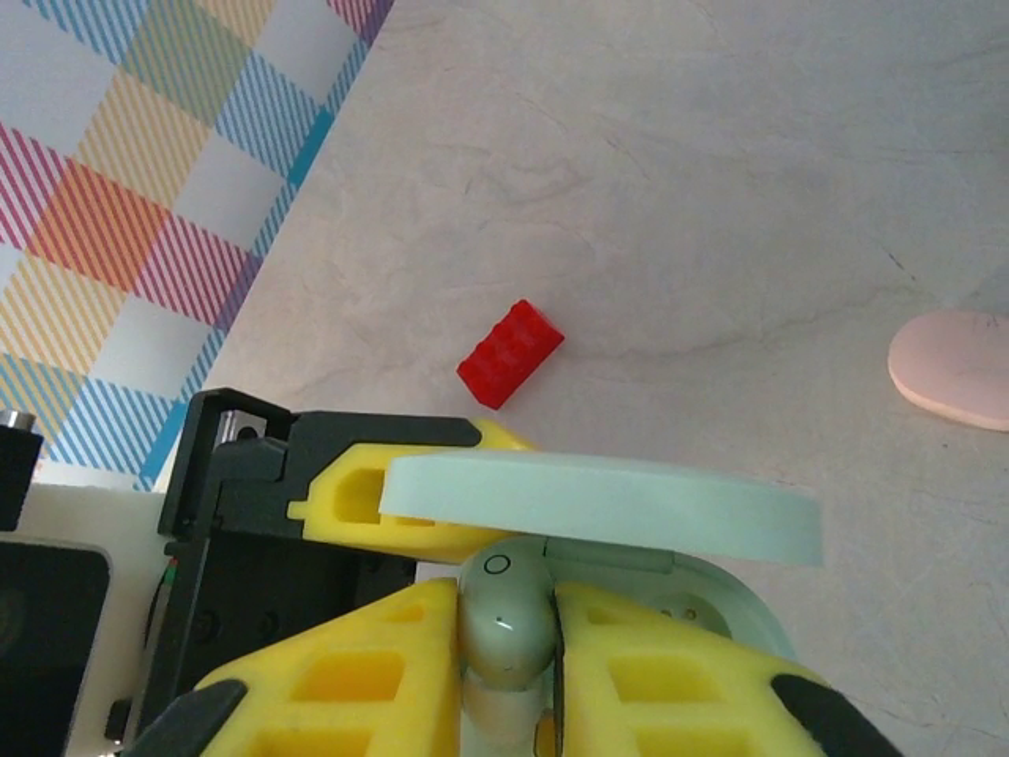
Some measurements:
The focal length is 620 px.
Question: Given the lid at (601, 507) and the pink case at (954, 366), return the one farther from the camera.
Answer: the pink case

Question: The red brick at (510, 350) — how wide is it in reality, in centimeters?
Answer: 3.5 cm

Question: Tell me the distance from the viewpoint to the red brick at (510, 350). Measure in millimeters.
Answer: 374 mm

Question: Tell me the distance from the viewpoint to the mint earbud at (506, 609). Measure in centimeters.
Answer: 8.3 cm

